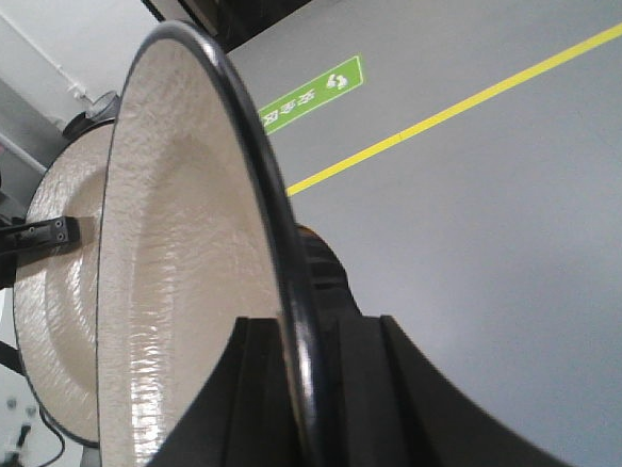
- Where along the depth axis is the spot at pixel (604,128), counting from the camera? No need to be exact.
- Close to 142 centimetres.
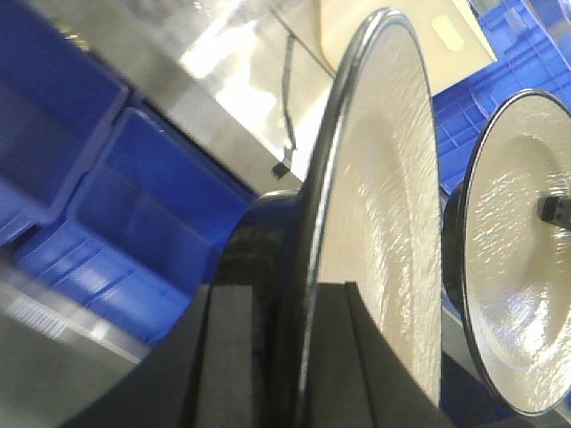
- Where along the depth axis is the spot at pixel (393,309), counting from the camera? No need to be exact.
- Close to 24 centimetres.
